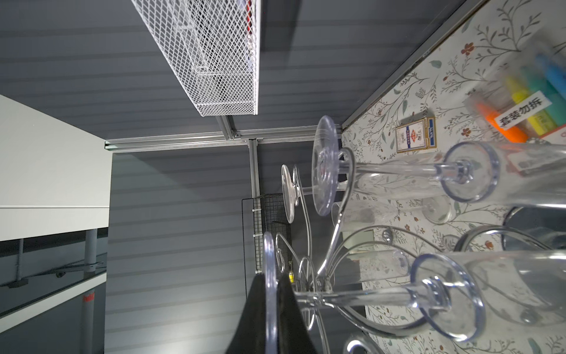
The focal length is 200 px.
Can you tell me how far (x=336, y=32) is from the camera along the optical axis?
38.3 centimetres

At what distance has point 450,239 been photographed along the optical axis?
1.240 ft

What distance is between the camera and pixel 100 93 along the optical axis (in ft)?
1.612

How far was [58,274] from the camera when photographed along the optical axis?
6.817ft

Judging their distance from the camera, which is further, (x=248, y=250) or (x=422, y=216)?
(x=248, y=250)

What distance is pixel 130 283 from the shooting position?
723 mm

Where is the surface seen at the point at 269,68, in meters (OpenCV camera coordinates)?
(-0.007, -0.228, 0.463)

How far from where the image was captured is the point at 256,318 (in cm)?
6.4

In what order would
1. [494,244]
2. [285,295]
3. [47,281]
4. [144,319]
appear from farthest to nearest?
[47,281] > [144,319] > [494,244] > [285,295]

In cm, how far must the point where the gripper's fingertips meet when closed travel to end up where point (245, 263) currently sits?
72.8

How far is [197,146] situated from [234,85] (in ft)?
1.867

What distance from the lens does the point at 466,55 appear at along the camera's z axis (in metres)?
0.328

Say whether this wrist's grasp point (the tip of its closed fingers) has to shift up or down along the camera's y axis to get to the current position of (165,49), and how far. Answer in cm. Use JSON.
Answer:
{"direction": "up", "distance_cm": 17.4}

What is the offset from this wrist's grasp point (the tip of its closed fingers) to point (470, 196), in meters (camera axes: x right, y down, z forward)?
(0.147, -0.034, 0.051)

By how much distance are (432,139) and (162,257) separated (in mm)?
889

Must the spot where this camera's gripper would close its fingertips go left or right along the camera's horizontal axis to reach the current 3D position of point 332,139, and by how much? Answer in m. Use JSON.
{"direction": "right", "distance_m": 0.040}

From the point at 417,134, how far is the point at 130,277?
0.984m

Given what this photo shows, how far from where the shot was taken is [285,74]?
19.19 inches

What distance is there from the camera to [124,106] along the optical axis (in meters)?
0.563

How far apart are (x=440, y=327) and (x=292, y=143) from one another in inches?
30.55

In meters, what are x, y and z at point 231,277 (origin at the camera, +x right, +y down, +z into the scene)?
(-0.154, 0.372, 0.752)

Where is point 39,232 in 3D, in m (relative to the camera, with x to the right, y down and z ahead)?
(-1.823, 0.442, 1.549)

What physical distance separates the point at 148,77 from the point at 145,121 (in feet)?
0.831

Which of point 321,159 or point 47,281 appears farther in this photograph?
point 47,281

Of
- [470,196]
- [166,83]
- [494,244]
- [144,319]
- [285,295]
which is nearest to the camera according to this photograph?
[285,295]

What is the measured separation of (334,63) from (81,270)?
2.919m

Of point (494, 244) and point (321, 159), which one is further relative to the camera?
point (494, 244)
